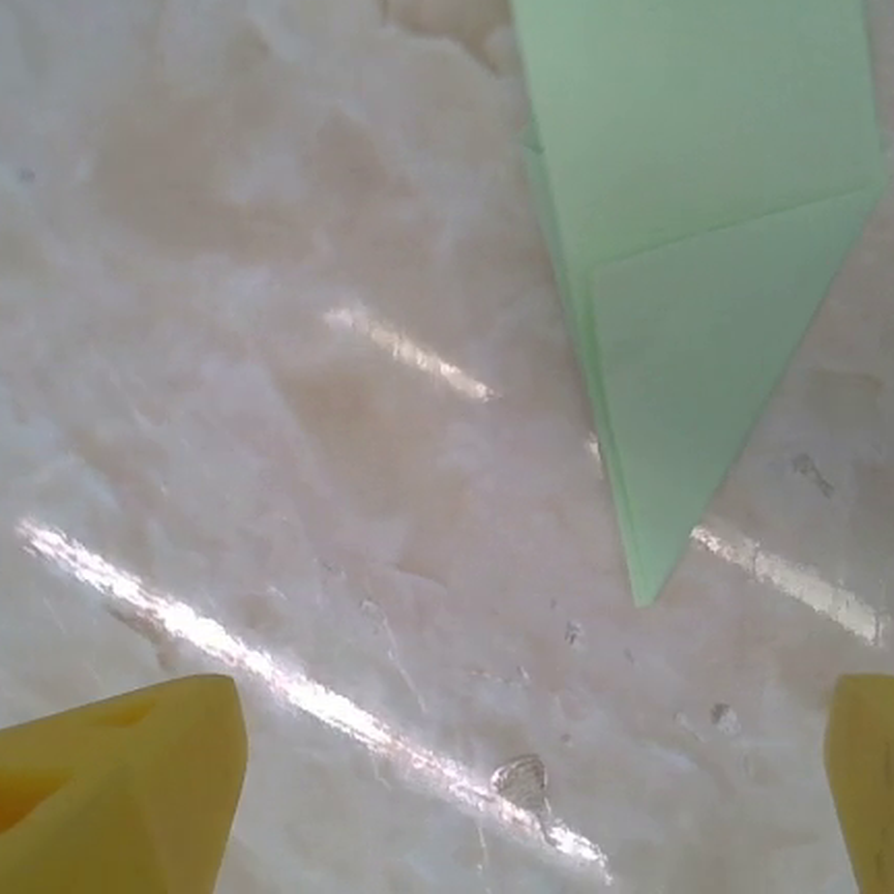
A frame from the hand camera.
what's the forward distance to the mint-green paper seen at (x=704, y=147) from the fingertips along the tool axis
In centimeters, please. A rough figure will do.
The mint-green paper seen at (x=704, y=147) is 16 centimeters ahead.

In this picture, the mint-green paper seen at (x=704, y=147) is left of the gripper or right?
Right for the mint-green paper seen at (x=704, y=147).

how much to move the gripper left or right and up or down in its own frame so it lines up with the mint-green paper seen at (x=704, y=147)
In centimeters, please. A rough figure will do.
The in-plane displacement from the gripper axis to the mint-green paper seen at (x=704, y=147) amounts to 5 centimeters right and 4 centimeters up.

